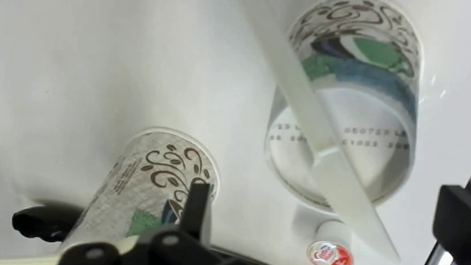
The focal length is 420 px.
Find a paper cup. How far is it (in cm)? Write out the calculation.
Position in the image: (164, 163)
Endpoints: (78, 221), (206, 149)
Apparent size = √((206 − 78)² + (221 − 149)²) = 147 px
Real size ≈ 10.7 cm
Distance from the camera = focal length × real size ÷ apparent size = 420 × 10.7 ÷ 147 = 30.6 cm
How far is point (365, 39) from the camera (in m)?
0.197
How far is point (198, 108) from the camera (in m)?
0.311
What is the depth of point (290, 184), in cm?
19.3
